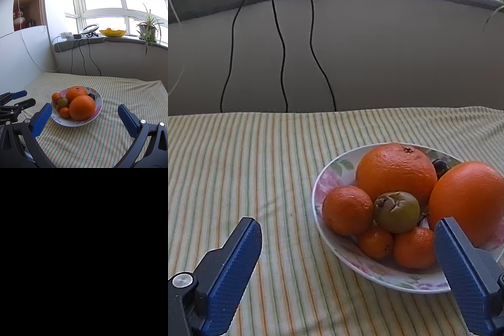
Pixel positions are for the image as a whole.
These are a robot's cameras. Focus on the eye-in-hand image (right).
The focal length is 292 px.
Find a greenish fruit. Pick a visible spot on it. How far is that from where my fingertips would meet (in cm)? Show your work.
Where the fingertips would meet: pixel (347, 220), depth ~ 13.1 cm
Greenish fruit: pixel (397, 211), depth ~ 20.1 cm
Forward = object depth - fingertip depth = 20.1 - 13.1 = 7.0 cm
Right of the fingertips ~ 3.5 cm
Down from the fingertips ~ 1.3 cm
Straight-line distance = sqrt(forward**2 + right**2 + down**2) = sqrt(7.0**2 + 3.5**2 + 1.3**2) = 7.9 cm
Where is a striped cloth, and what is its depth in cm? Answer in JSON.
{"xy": [188, 171], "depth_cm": 29.3}
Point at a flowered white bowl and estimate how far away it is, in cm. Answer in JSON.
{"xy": [403, 279], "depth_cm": 18.9}
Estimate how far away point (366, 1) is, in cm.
48.6
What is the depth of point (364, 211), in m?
0.203
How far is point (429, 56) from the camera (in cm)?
57.2
